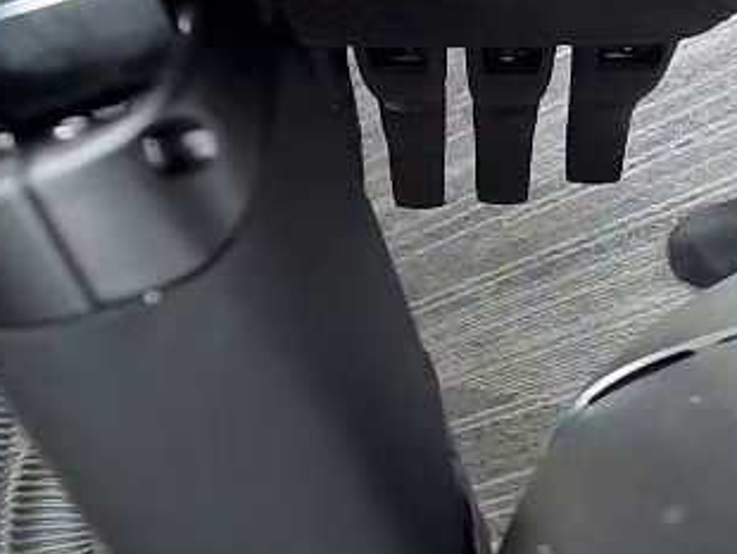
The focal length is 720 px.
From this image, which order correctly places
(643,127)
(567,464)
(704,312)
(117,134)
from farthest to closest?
(643,127) > (704,312) > (567,464) > (117,134)

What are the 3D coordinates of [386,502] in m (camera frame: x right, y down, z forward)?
(0.002, 0.023, 0.076)

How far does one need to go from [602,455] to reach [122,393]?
88 mm

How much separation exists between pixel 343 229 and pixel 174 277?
18mm

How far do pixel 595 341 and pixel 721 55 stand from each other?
0.252 meters

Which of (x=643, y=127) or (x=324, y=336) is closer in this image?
(x=324, y=336)

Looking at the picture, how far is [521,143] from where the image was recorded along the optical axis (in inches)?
5.66

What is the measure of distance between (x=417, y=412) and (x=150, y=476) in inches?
1.08

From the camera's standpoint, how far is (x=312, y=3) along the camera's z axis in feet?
0.220

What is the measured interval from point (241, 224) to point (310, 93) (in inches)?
0.62

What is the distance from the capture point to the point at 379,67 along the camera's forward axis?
0.115 metres

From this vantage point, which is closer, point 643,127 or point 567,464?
point 567,464

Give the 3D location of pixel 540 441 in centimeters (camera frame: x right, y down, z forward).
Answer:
(15.0, 14.3, 62.1)

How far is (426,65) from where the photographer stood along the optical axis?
11.3 cm

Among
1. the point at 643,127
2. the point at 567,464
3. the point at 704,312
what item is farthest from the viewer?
the point at 643,127

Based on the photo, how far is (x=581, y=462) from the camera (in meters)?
0.123

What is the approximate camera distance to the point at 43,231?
0.052 meters

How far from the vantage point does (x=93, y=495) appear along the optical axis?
2.65 inches

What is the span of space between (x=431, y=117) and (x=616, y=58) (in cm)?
3.5

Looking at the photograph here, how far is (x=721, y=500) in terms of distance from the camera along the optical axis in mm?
90

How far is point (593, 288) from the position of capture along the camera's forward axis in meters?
0.589

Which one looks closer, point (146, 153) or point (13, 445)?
point (146, 153)

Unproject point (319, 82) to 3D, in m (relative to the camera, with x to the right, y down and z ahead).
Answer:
(-0.005, -0.018, 0.067)
